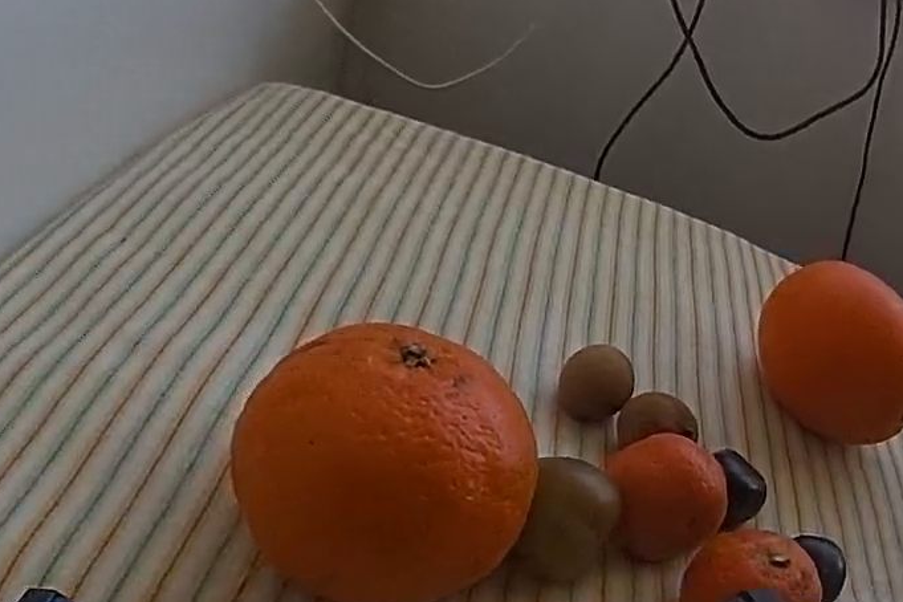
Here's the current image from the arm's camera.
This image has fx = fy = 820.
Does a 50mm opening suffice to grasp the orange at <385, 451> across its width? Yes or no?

No

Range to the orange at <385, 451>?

16.9cm

